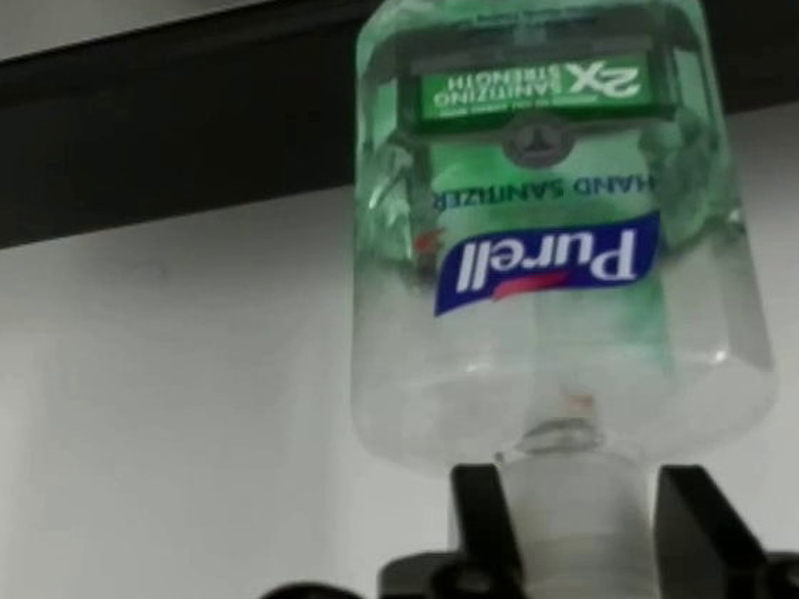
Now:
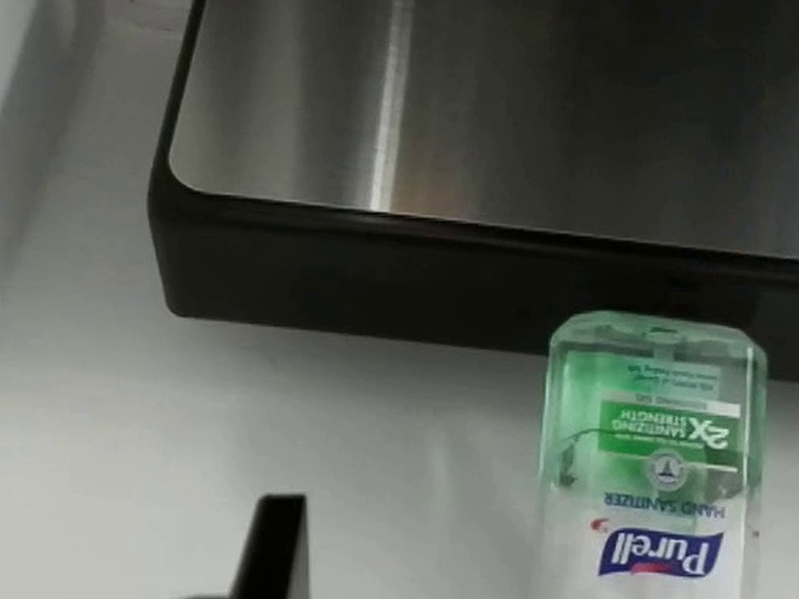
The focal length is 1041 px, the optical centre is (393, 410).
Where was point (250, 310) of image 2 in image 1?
[52, 218]
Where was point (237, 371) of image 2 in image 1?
[131, 292]
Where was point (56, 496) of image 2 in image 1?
out of view
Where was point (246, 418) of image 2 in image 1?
[141, 346]
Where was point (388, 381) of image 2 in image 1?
[304, 255]
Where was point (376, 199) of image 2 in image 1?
[92, 24]
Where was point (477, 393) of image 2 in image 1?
hidden
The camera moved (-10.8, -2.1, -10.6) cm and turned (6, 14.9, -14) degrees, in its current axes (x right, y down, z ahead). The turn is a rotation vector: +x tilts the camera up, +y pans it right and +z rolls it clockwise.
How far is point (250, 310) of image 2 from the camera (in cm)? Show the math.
In image 1: (52, 218)
Lens distortion: small
Corrected for the turn = (52, 218) rotated by (-6, -14.9, 14) degrees = (-218, 192)
Parallax in x = -218 - 250 = -468 px
Pixels from centre = -218 - 393 = -611 px
Depth = (focal length * move right - pixels from centre * move ahead) / parallax = (1041 * (-10.8) - (-611) * (-10.6)) / (-468) = (-11242.8 - 6476.6) / (-468) = -17719.4 / (-468) = 37.9 cm
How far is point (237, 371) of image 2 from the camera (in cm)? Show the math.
In image 1: (131, 292)
Lens distortion: small
Corrected for the turn = (131, 292) rotated by (-6, -14.9, 14) degrees = (-149, 294)
Parallax in x = -149 - 237 = -386 px
Pixels from centre = -149 - 393 = -542 px
Depth = (focal length * move right - pixels from centre * move ahead) / parallax = (1041 * (-10.8) - (-542) * (-10.6)) / (-386) = (-11242.8 - 5745.2) / (-386) = -16988 / (-386) = 44.0 cm
